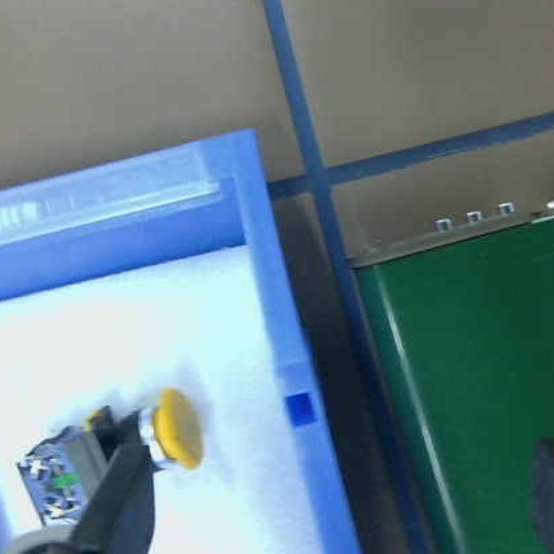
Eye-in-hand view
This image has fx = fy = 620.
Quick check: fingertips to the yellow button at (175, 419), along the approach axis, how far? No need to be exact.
12 centimeters
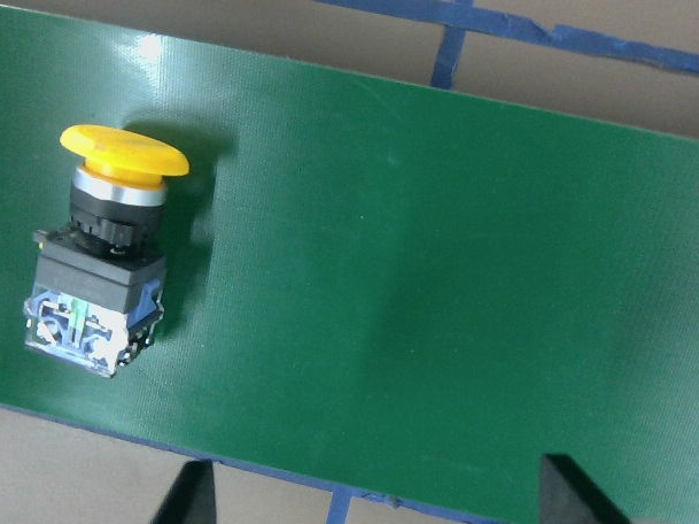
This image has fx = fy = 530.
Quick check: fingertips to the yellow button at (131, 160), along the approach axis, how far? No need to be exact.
2 centimeters
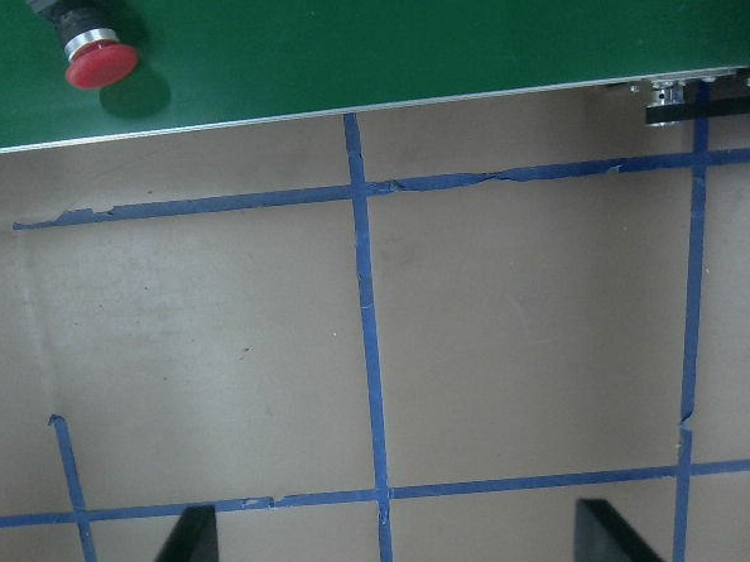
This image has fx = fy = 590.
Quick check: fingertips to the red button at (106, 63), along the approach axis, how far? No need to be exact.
17 centimeters
